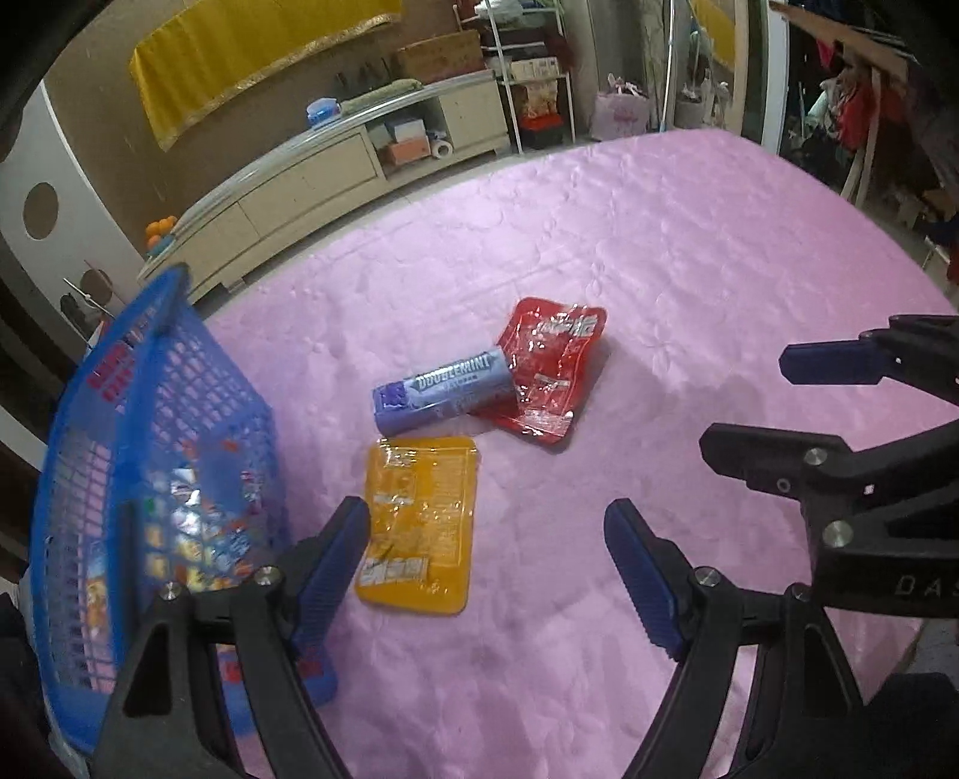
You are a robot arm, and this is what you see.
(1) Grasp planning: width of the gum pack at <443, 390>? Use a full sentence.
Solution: A gripper closing on the gum pack at <443, 390> needs an opening of about 0.026 metres.
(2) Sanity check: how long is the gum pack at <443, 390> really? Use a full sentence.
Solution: At full length, the gum pack at <443, 390> measures close to 0.073 metres.
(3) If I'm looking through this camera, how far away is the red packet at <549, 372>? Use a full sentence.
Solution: From where the picture was taken, the red packet at <549, 372> is about 0.190 metres away.
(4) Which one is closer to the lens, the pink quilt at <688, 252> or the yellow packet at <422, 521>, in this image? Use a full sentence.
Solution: Between the yellow packet at <422, 521> and the pink quilt at <688, 252>, the nearer to the camera turns out to be the yellow packet.
